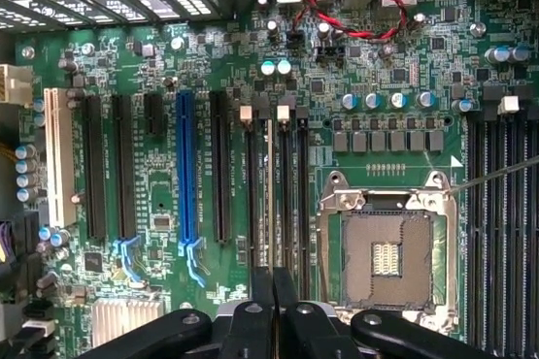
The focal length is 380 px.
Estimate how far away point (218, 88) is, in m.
0.234
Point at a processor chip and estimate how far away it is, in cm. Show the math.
Location: (387, 244)
Edges: (344, 259), (431, 260)
Size in pixels = √((431 - 344)² + (260 - 259)²) = 87 px
Actual size ≈ 4.9 cm
Distance from the camera = focal length · actual size / size in pixels = 380 · 4.9 / 87 = 21.4 cm
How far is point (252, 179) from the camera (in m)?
0.231
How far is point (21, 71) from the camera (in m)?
0.241
